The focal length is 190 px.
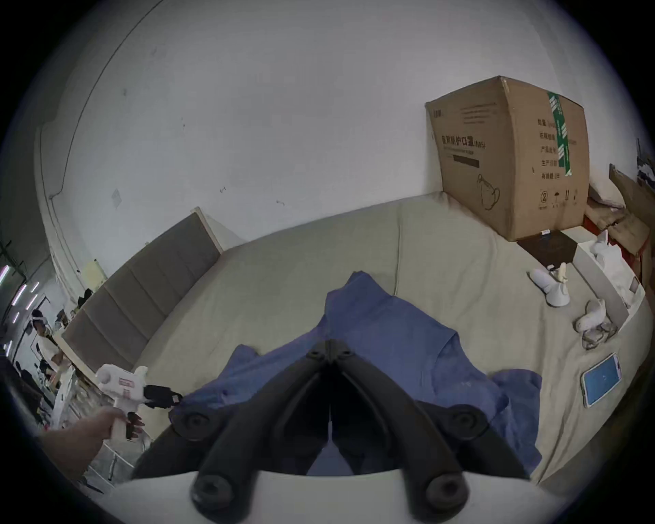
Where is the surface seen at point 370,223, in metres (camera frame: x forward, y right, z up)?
(0.819, 0.188, 0.170)

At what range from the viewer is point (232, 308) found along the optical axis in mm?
618

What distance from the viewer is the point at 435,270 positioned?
45.8 cm

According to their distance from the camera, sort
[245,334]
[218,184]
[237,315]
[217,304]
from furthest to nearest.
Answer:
[218,184]
[217,304]
[237,315]
[245,334]

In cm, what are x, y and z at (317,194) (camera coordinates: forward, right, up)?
(103.3, -5.7, 37.8)

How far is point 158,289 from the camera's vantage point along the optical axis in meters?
0.737

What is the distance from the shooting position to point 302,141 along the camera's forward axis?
2.882ft

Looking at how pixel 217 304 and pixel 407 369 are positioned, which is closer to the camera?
pixel 407 369

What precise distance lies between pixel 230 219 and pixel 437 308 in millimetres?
1251

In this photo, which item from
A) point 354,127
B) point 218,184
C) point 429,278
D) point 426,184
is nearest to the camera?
point 429,278

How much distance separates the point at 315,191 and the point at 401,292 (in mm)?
784

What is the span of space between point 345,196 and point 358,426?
41.58 inches

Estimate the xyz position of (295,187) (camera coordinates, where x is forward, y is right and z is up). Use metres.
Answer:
(1.021, -0.176, 0.420)

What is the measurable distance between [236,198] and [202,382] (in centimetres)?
103.4

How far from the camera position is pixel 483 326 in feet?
0.929

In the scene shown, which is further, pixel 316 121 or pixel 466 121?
pixel 316 121

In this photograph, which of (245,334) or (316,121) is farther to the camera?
(316,121)

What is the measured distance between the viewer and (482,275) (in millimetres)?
380

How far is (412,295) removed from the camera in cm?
42.0

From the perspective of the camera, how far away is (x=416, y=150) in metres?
0.834

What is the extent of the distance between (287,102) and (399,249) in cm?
90.7

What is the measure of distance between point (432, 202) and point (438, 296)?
62.4 cm

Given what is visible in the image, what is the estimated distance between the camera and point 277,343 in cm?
43.4
